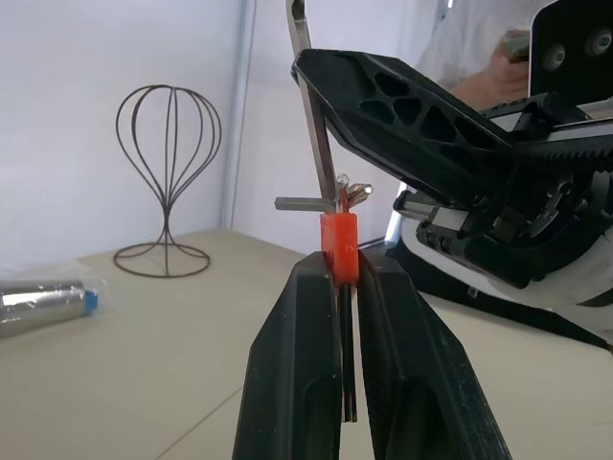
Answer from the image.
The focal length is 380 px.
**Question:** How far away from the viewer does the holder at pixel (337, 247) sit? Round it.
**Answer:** About 9 cm.

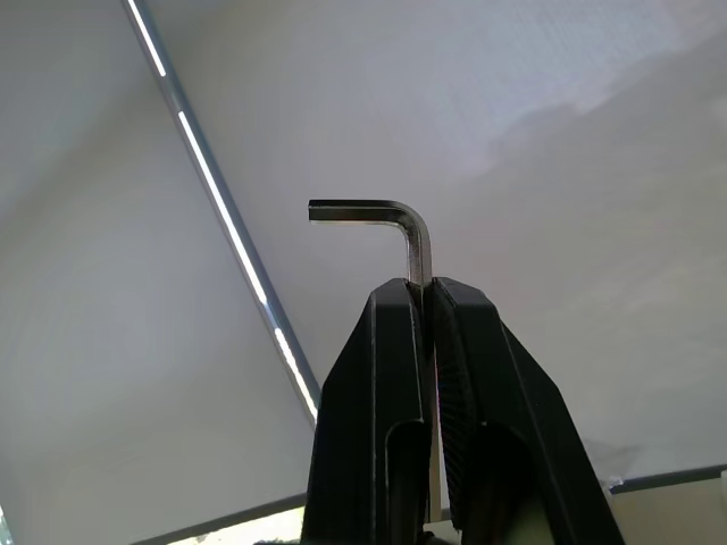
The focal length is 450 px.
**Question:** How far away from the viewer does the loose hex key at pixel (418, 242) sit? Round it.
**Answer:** About 10 cm.

